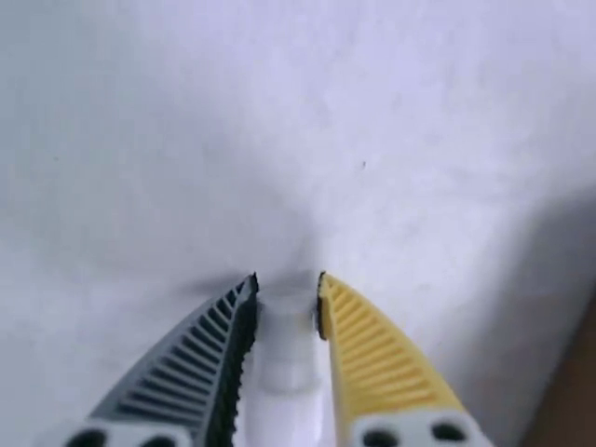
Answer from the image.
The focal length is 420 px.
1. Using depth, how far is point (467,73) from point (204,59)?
Roughly 75 mm in a straight line.
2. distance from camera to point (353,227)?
Roughly 128 mm.
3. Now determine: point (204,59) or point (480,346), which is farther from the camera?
point (480,346)
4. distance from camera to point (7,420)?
About 128 mm.
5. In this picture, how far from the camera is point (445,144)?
126 mm.
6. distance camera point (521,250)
It's 135 mm away.
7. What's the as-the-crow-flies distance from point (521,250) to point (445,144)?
About 43 mm, straight-line.
